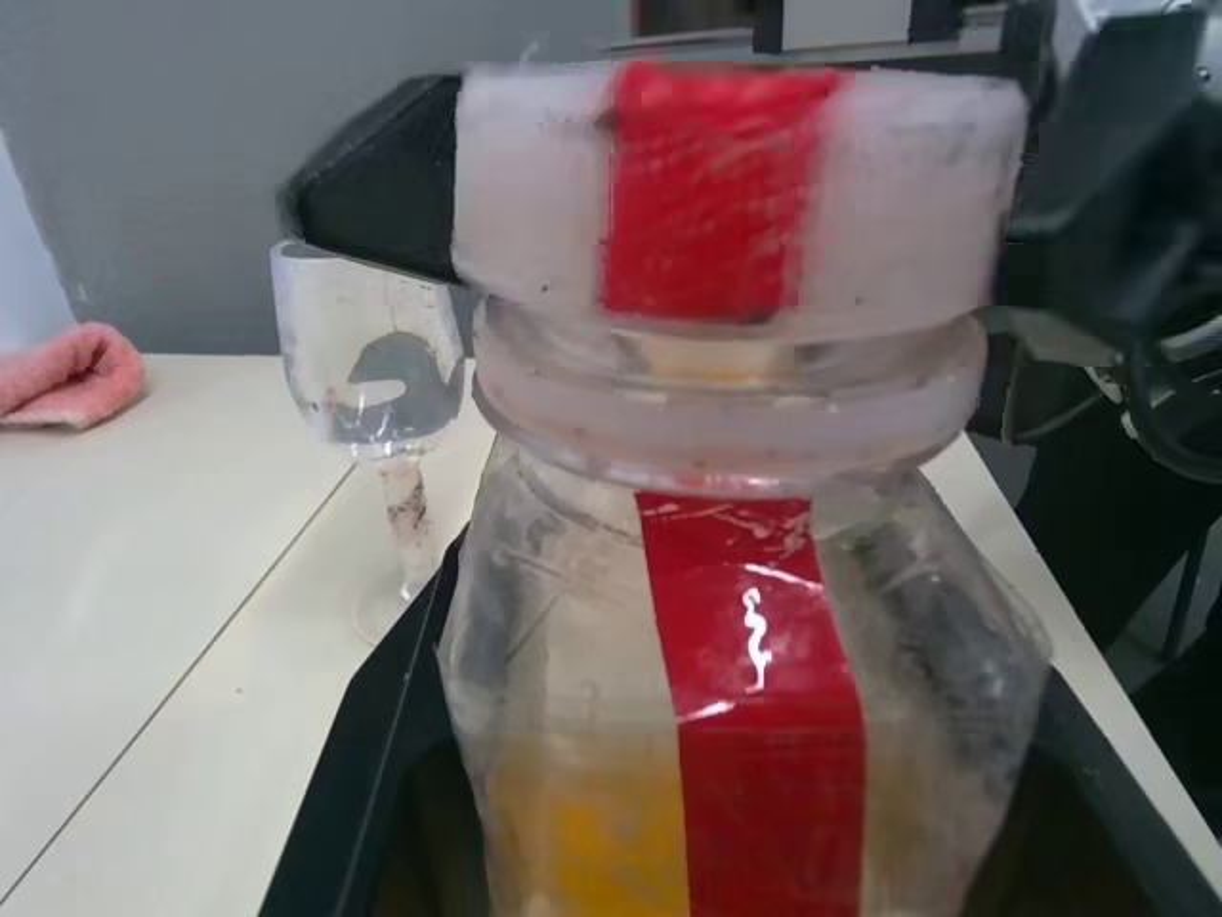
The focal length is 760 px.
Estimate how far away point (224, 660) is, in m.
0.328
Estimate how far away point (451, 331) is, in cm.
29.4
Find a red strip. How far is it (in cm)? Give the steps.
Location: (718, 144)
Edge pixels: (612, 189), (809, 197)
Size in the image = sqrt((809 - 612)**2 + (197 - 189)**2) = 197 px
Actual size ~ 1.5 cm
Depth = focal length * actual size / size in the image = 760 * 1.5 / 197 = 5.8 cm
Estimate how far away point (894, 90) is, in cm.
5.6
